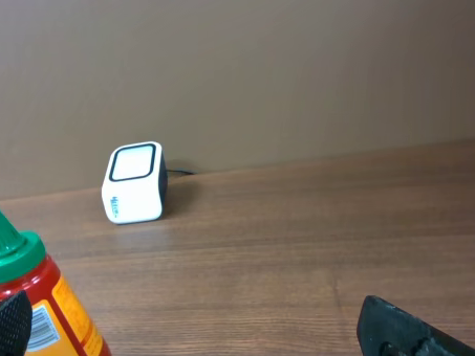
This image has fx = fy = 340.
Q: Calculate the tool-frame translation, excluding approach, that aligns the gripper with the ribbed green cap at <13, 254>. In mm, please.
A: It's 111 millimetres left and 51 millimetres down.
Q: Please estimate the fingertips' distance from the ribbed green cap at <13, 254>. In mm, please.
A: The gap is 155 millimetres.
